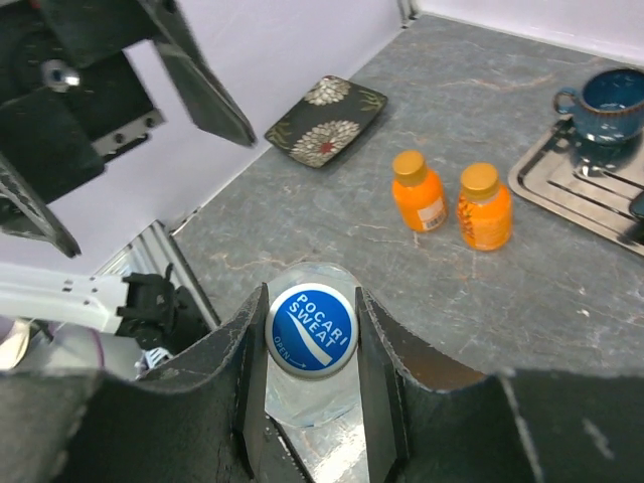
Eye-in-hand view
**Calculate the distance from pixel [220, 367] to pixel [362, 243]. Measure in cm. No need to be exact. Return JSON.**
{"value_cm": 52}

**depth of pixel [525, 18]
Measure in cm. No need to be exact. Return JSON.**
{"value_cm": 67}

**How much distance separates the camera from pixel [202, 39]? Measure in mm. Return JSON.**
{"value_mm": 685}

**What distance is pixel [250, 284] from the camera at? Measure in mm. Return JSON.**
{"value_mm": 636}

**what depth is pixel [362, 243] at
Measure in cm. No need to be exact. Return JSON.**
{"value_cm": 59}

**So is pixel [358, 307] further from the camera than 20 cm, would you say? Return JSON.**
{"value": false}

